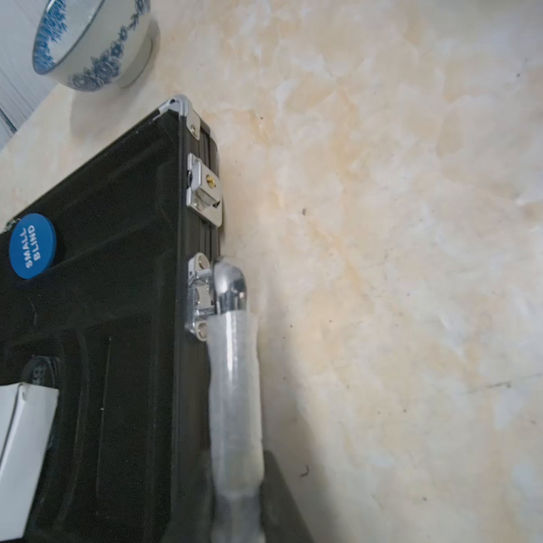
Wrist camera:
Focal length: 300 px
### From fingertips to the blue patterned dish located at [94, 44], what's the distance (millimeters)?
266 mm.

### What is the projected distance from the fingertips to the chrome latch located at [206, 187] along the approach direction (millimeters)?
79 mm.

### Lining up with the chrome latch located at [206, 187] — what's the left/right and up/down move for the gripper (millimeters)?
9 mm left / 64 mm up.

